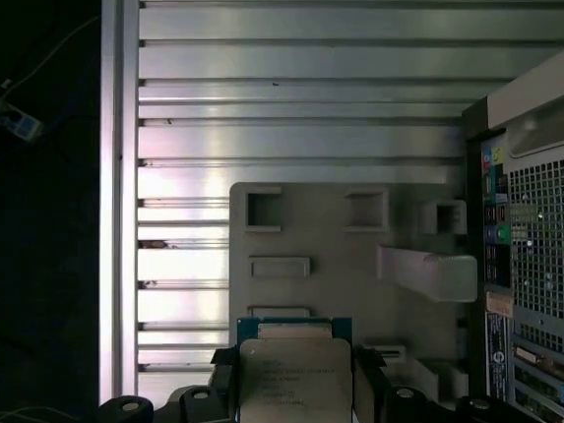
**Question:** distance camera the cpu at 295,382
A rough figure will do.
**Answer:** 6 inches

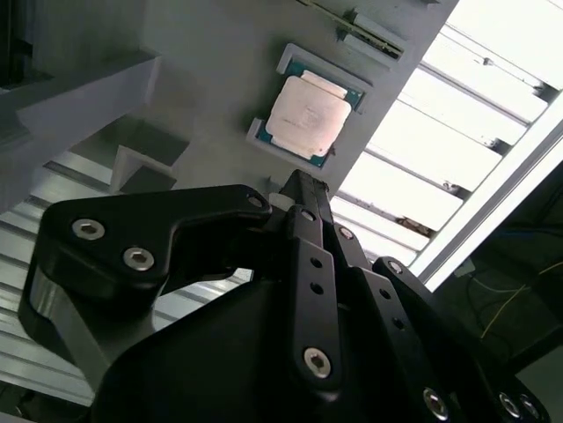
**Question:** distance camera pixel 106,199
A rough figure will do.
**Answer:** 3 inches

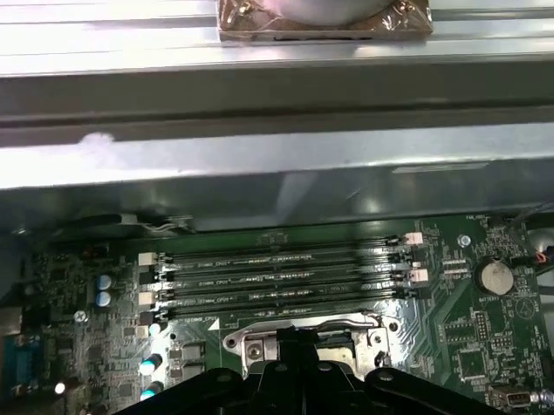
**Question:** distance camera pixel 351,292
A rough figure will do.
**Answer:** 8 inches

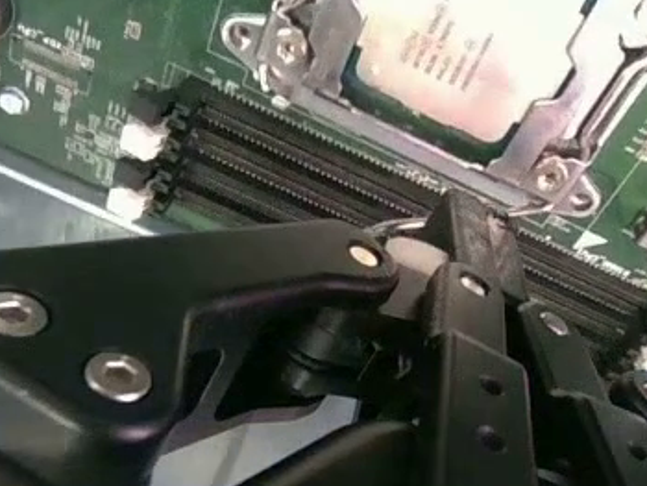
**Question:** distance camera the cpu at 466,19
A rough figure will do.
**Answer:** 6 inches

